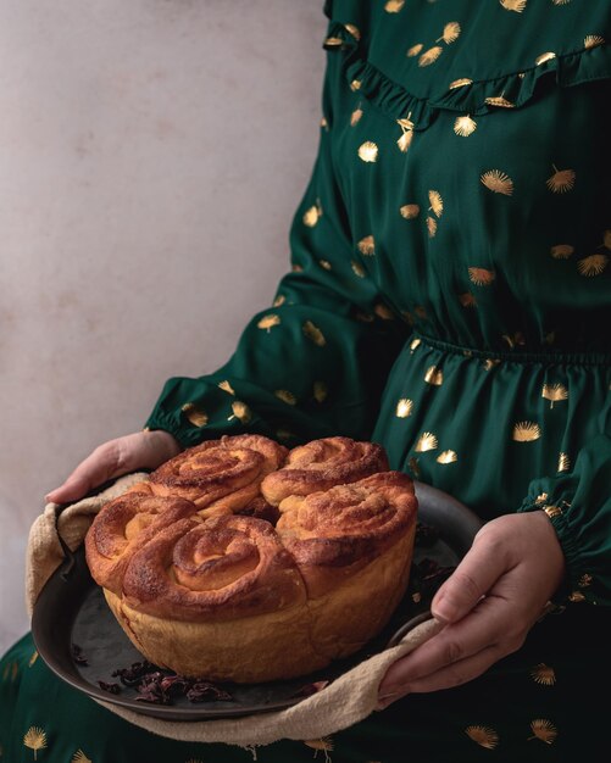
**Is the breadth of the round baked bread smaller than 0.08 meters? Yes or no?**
no

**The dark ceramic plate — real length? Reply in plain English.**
I'd say 0.315 meters.

